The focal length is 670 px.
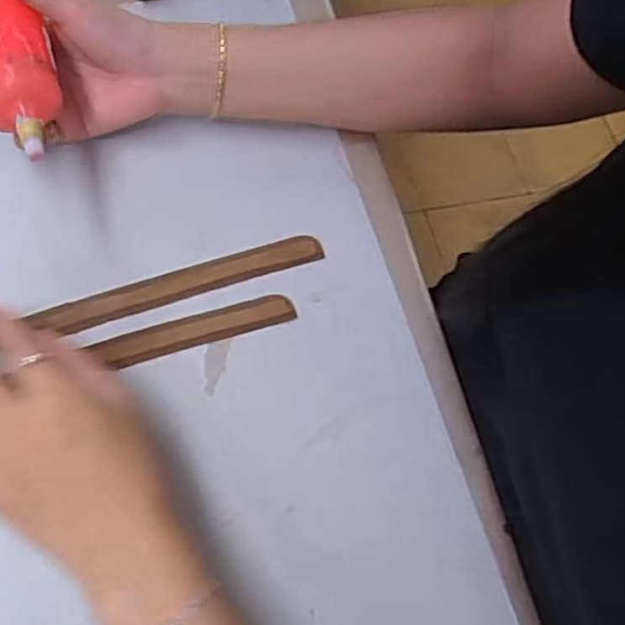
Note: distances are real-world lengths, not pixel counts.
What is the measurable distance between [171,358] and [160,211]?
0.096 meters

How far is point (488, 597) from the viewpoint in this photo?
41.0cm

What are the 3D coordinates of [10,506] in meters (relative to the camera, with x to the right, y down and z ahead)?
(-0.140, 0.090, 0.306)

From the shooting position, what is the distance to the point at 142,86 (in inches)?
15.22

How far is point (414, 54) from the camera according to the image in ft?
1.343

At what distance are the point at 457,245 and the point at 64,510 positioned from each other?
3.330 ft

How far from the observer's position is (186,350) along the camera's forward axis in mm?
402

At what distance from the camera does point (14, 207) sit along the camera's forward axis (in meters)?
0.398

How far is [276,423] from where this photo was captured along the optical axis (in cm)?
40.6

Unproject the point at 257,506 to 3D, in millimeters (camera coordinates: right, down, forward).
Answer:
(-35, 101, 393)

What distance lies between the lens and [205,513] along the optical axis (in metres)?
0.385

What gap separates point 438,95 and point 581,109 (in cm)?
7.5

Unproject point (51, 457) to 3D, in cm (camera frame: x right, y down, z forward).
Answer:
(-11.8, 6.5, 29.8)

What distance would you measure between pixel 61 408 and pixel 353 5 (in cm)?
126.8

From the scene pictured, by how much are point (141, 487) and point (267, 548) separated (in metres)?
0.104

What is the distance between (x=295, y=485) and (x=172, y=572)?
0.353 ft

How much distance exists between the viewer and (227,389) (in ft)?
1.326

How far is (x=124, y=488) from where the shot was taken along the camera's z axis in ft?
1.004
